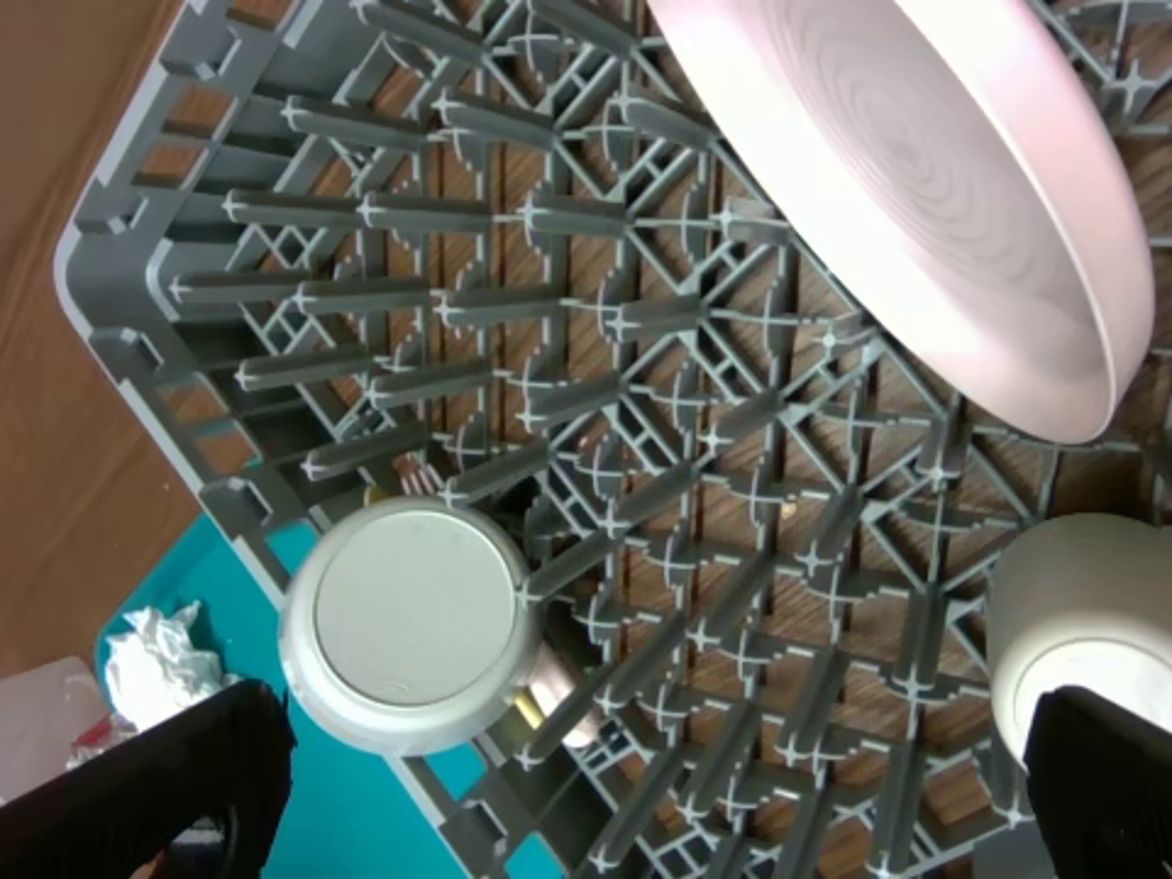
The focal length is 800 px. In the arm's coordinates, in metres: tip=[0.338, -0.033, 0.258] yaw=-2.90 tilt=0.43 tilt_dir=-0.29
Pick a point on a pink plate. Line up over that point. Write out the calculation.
Pink plate: pixel (904, 113)
Spot straight below the gripper: (889, 399)
Gap right in the picture ≈ 0.004 m
Gap up in the picture ≈ 0.103 m
Picture right, in the arm's axes = (cos(yaw), sin(yaw)) = (cos(-2.90), sin(-2.90)) = (-0.971, -0.239)
Picture up, in the arm's axes = (-sin(yaw), cos(yaw)) = (0.239, -0.971)
Move = gap right × picture right + gap up × picture up = 0.004 × (-0.971, -0.239) + 0.103 × (0.239, -0.971) = (0.021, -0.101) m
Goal = tip + move = (0.338, -0.033) + (0.021, -0.101) = (0.359, -0.134) m
Distance to move = √(0.021² + (-0.101)²) = 0.103 m
Already lined up (within 0.02 m)? 0.103 ≥ 0.02, so no
